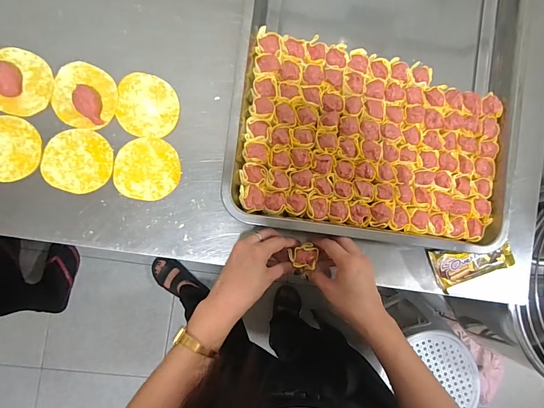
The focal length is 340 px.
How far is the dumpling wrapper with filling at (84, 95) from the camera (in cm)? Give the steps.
Edges: (83, 61), (83, 128)
Physical size ~ 8.6 cm
Size in the image = 128 - 61 = 67 px
Distance from the camera = focal length * physical size / size in the image = 340 * 8.6 / 67 = 43.6 cm
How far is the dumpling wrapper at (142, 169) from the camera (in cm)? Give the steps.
Edges: (113, 169), (181, 169)
Physical size ~ 9.3 cm
Size in the image = 181 - 113 = 68 px
Distance from the camera = focal length * physical size / size in the image = 340 * 9.3 / 68 = 46.5 cm
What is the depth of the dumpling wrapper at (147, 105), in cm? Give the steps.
Edges: (141, 72), (141, 137)
Physical size ~ 8.8 cm
Size in the image = 137 - 72 = 65 px
Distance from the camera = focal length * physical size / size in the image = 340 * 8.8 / 65 = 46.0 cm
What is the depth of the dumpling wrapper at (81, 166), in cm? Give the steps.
Edges: (40, 161), (114, 161)
Physical size ~ 9.7 cm
Size in the image = 114 - 40 = 74 px
Distance from the camera = focal length * physical size / size in the image = 340 * 9.7 / 74 = 44.6 cm
